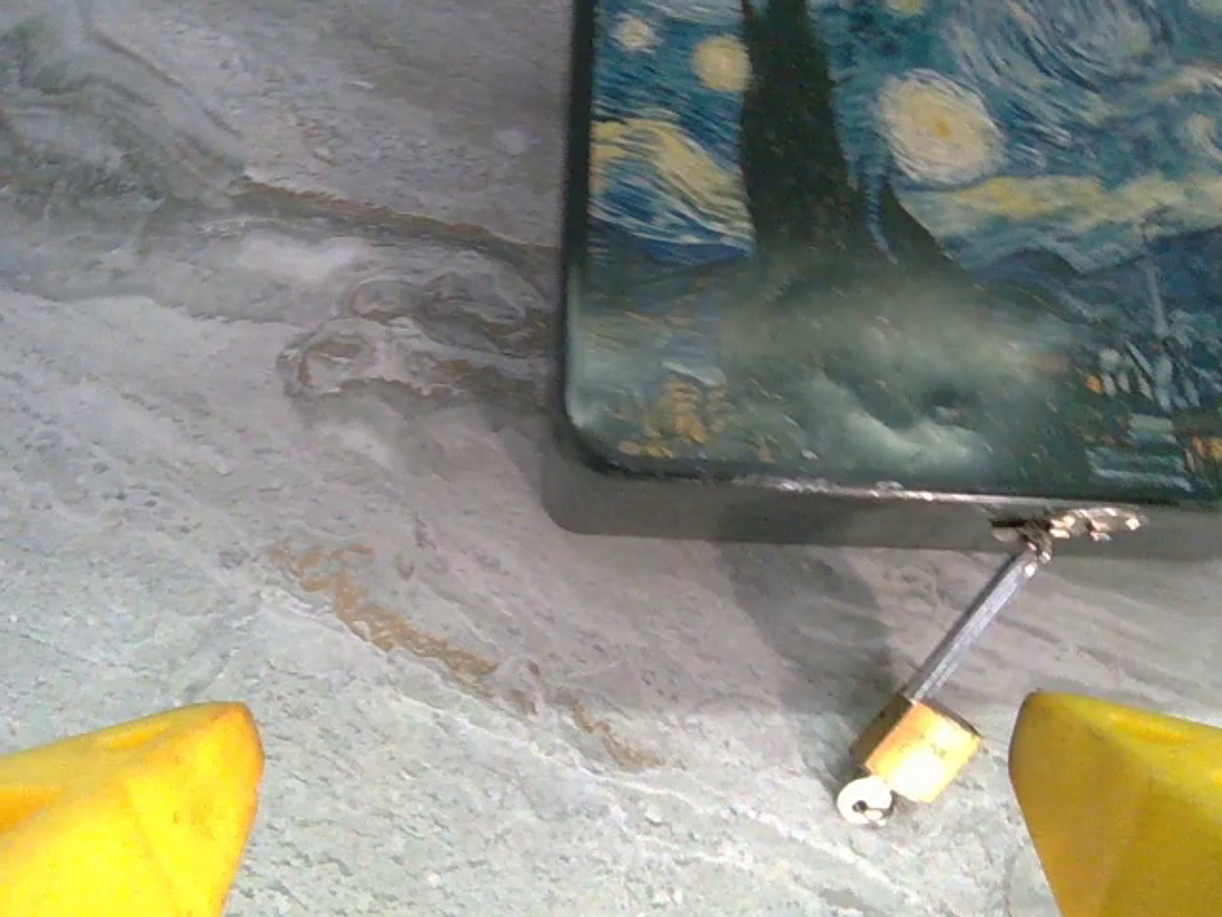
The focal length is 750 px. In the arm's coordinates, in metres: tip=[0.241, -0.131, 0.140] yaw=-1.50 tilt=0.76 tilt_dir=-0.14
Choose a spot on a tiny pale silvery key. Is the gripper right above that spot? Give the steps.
Tiny pale silvery key: pixel (863, 799)
Going straight down, the gripper lands at: (548, 709)
Offset right in the picture ~ 0.093 m
Offset up in the picture ~ -0.026 m
Picture right, in the arm's axes = (cos(yaw), sin(yaw)) = (cos(-1.50), sin(-1.50)) = (0.071, -0.997)
Picture up, in the arm's axes = (-sin(yaw), cos(yaw)) = (0.997, 0.071)
Move = offset right * picture right + offset up * picture up = 0.093 * (0.071, -0.997) + (-0.026) * (0.997, 0.071) = (-0.019, -0.095) m
Goal = tip + move = (0.241, -0.131) + (-0.019, -0.095) = (0.222, -0.226) m
Distance to move = sqrt((-0.019)**2 + (-0.095)**2) = 0.097 m
Lined up (within 0.02 m)? 0.097 >= 0.02, so no
